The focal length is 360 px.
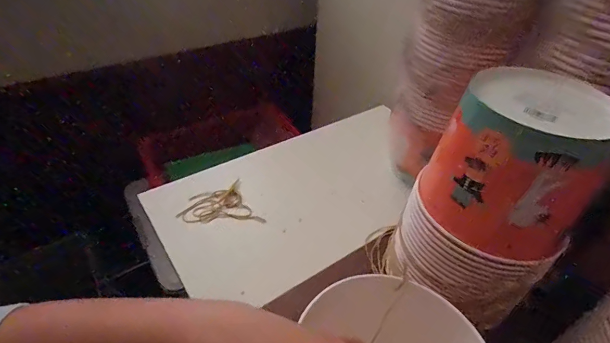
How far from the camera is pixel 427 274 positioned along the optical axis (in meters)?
0.412

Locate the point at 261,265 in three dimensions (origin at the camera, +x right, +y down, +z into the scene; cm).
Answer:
(-6.6, 14.3, 54.1)

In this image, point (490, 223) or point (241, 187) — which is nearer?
point (490, 223)

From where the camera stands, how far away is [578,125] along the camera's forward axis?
30.1cm

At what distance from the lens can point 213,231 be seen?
552 millimetres

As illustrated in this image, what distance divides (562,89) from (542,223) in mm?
132

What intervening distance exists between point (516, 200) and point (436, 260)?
11.7 cm

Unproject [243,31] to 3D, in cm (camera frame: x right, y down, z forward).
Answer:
(-16.7, -38.4, 97.8)

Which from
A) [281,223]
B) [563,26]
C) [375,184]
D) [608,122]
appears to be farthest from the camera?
[375,184]

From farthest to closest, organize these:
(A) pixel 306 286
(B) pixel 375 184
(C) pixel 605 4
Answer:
(B) pixel 375 184, (A) pixel 306 286, (C) pixel 605 4

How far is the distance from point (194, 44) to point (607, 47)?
744 mm

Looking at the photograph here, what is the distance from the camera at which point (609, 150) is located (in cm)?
28.6

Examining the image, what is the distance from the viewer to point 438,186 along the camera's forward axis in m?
0.373

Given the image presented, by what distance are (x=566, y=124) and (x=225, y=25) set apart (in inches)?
32.28

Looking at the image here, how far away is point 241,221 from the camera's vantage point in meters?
0.566

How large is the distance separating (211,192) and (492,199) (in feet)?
1.443

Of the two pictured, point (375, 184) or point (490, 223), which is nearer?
point (490, 223)

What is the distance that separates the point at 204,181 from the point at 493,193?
0.461 m

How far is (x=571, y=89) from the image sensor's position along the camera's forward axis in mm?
343

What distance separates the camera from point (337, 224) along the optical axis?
1.934ft

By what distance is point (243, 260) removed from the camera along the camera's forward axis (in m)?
0.539

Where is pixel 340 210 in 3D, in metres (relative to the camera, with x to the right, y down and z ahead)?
(0.060, 0.065, 0.602)

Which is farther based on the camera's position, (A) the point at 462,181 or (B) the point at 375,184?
(B) the point at 375,184
